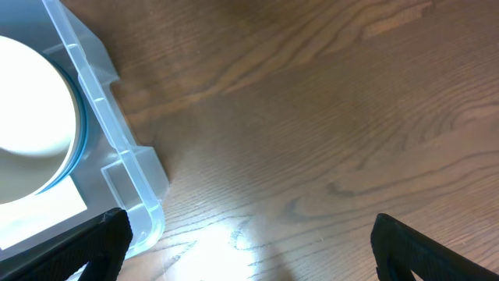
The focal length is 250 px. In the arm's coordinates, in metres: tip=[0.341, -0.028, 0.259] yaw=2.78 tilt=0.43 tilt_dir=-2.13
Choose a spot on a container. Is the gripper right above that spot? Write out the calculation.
Container: pixel (118, 176)
Spot straight below the gripper: (230, 161)
Gap right in the image: about -0.152 m
Gap up in the image: about -0.019 m
Image right, in the arm's axes = (cos(yaw), sin(yaw)) = (cos(2.78), sin(2.78)) = (-0.935, 0.354)
Image up, in the arm's axes = (-sin(yaw), cos(yaw)) = (-0.354, -0.935)
Move = gap right * image right + gap up * image up = -0.152 * (-0.935, 0.354) + (-0.019) * (-0.354, -0.935) = (0.149, -0.036) m
New position = tip + move = (0.341, -0.028) + (0.149, -0.036) = (0.490, -0.064) m
Distance to move = sqrt(0.149^2 + (-0.036)^2) = 0.153 m
Lined up (within 0.02 m)? 0.153 >= 0.02, so no
